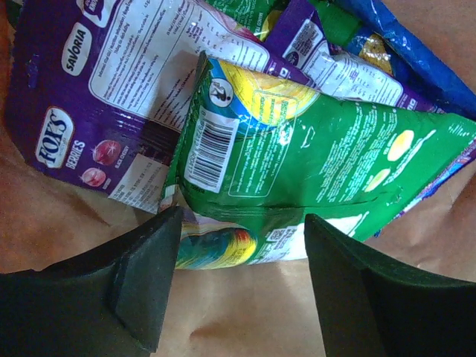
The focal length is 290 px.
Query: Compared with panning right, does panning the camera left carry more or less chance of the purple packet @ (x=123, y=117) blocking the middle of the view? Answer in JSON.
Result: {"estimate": "more"}
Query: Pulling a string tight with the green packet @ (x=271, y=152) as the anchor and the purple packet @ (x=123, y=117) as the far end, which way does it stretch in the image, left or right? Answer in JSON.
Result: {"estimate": "left"}
